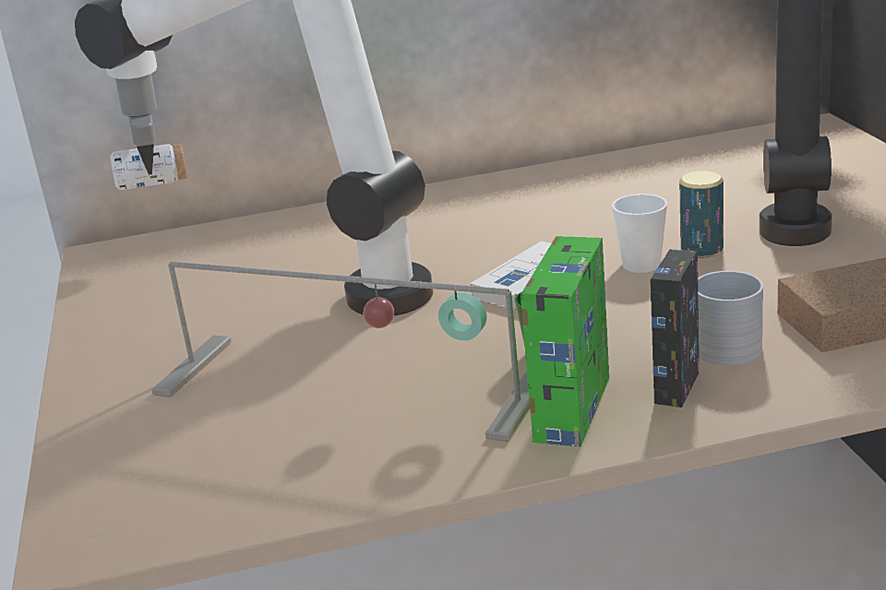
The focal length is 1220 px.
The additional distance from the camera to the point at [496, 55], beyond the cup seen at [640, 230], is forty-two centimetres.
The point at [219, 457] sits one hundred fifty-one centimetres from the camera.
Along the camera's viewing axis, the box seen at [566, 339] is one hundred thirty-nine centimetres out.
The estimated distance from the point at [694, 201] to the cup seen at [640, 230] is ten centimetres.
